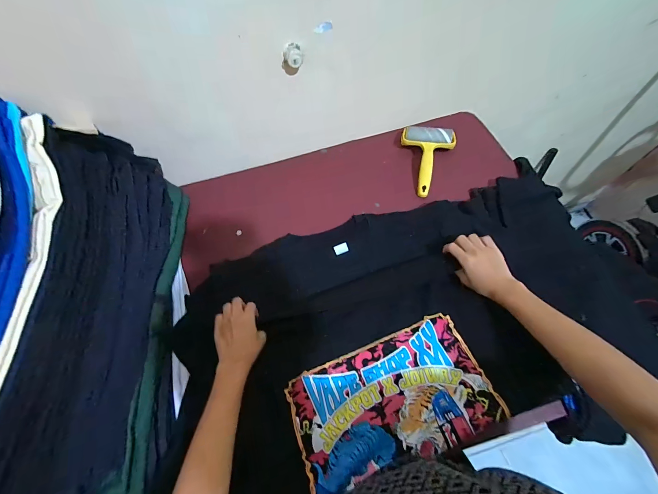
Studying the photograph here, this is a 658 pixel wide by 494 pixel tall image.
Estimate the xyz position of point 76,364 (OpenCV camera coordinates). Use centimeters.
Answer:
(-30.6, 14.3, 34.9)

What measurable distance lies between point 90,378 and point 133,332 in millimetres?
67

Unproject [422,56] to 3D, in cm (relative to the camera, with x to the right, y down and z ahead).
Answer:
(34.8, -71.0, 107.1)

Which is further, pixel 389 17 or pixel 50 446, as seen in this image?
pixel 389 17

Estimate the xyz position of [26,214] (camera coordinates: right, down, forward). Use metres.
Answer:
(-0.381, -0.041, 0.362)

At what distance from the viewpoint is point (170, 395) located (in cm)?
43.8

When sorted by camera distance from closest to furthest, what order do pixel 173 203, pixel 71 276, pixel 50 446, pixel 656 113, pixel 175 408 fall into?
1. pixel 50 446
2. pixel 71 276
3. pixel 175 408
4. pixel 173 203
5. pixel 656 113

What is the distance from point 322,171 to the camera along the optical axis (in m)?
0.771

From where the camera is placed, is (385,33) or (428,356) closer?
(428,356)

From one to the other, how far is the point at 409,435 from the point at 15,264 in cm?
55.4

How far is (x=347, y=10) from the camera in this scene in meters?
1.084

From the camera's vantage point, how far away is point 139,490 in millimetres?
370

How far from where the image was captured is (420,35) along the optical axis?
104.0cm

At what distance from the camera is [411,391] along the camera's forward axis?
44.5 centimetres

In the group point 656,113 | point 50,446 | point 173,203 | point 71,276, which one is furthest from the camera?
point 656,113

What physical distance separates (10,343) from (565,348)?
64.1 centimetres

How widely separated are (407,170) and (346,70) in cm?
71.2

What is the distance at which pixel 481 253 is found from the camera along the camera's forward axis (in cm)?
46.5

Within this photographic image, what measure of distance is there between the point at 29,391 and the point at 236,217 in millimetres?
421

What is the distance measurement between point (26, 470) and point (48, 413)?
5.1cm

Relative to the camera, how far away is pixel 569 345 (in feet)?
1.154

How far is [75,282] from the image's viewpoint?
37.2cm
